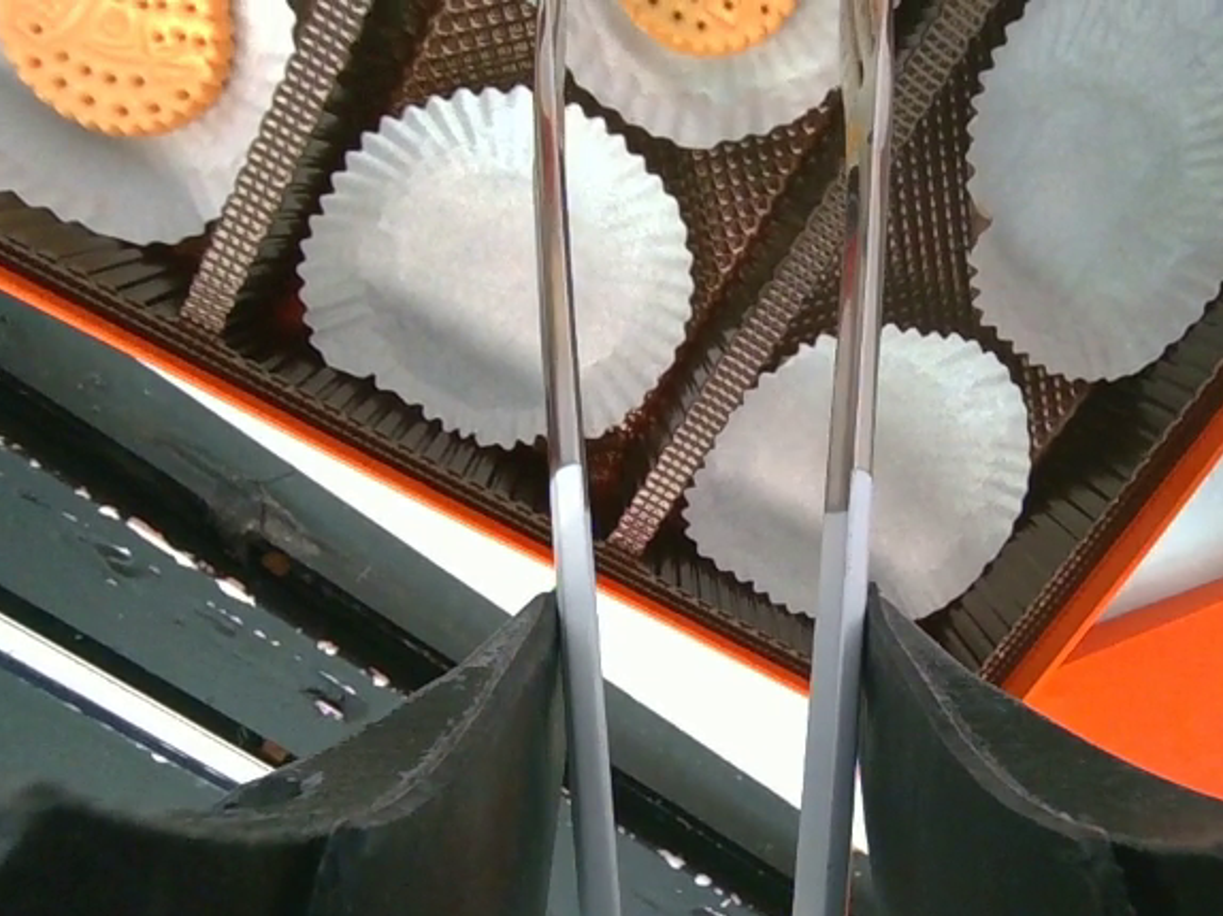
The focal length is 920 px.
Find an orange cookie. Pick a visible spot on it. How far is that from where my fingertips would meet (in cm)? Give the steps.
Where the fingertips would meet: at (713, 616), depth: about 14.9 cm
Orange cookie: at (122, 62), depth: about 20.0 cm
Forward = object depth - fingertip depth = 20.0 - 14.9 = 5.1 cm
Right of the fingertips: about -13.1 cm
Down from the fingertips: about -11.6 cm
Total distance = sqrt(forward^2 + right^2 + down^2) = sqrt(5.1^2 + (-13.1)^2 + (-11.6)^2) = 18.2 cm
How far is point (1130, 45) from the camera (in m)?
0.221
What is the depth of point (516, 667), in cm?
10.8
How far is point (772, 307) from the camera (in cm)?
20.3
